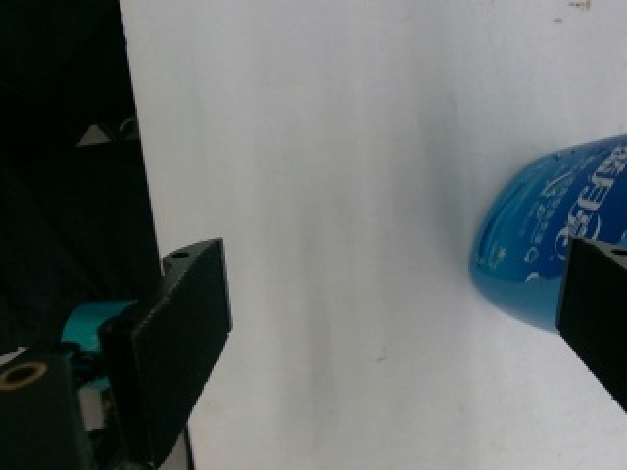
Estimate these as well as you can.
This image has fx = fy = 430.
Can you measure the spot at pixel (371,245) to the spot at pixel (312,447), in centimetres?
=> They're about 10.4 cm apart.
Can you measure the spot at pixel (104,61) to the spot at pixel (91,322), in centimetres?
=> They're about 32.6 cm apart.
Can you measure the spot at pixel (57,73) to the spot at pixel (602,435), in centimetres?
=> They're about 43.0 cm apart.
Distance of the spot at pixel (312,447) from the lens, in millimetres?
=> Looks like 211 mm.
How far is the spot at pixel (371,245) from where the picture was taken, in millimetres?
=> Around 213 mm.
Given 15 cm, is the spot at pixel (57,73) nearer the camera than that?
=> Nope.
